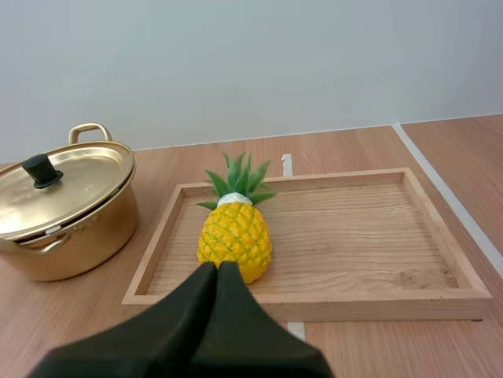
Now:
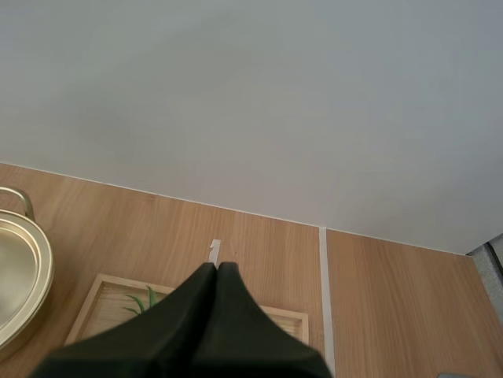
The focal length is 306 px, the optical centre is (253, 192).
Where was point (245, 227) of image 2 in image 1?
[312, 141]
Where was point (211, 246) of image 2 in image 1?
[283, 159]
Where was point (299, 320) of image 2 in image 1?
[401, 173]
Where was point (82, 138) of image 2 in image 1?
[145, 94]
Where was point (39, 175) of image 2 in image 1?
hidden
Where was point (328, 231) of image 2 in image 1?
[402, 125]
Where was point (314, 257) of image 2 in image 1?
[397, 143]
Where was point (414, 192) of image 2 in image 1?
[481, 24]
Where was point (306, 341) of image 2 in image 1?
[418, 186]
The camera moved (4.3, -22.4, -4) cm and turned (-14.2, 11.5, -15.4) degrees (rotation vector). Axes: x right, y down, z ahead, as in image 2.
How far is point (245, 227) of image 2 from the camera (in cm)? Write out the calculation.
Same point in image 1: (312, 141)
Lens distortion: small
Corrected for the turn = (312, 141) rotated by (14.2, -11.5, 15.4) degrees = (275, 71)
Shift in y = 71 − 227 = -156 px
Pixels from centre = 71 − 192 = -121 px
Depth = (focal length × move down − pixels from centre × move ahead) ÷ shift = (306 × (-22.4) − (-121) × (-4)) ÷ (-156) = (-6854.4 − 484) ÷ (-156) = -7338.4 ÷ (-156) = 47.0 cm
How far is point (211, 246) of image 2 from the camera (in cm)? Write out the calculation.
Same point in image 1: (283, 159)
Lens distortion: small
Corrected for the turn = (283, 159) rotated by (14.2, -11.5, 15.4) degrees = (241, 81)
Shift in y = 81 − 246 = -165 px
Pixels from centre = 81 − 192 = -111 px
Depth = (focal length × move down − pixels from centre × move ahead) ÷ shift = (306 × (-22.4) − (-111) × (-4)) ÷ (-165) = (-6854.4 − 444) ÷ (-165) = -7298.4 ÷ (-165) = 44.2 cm
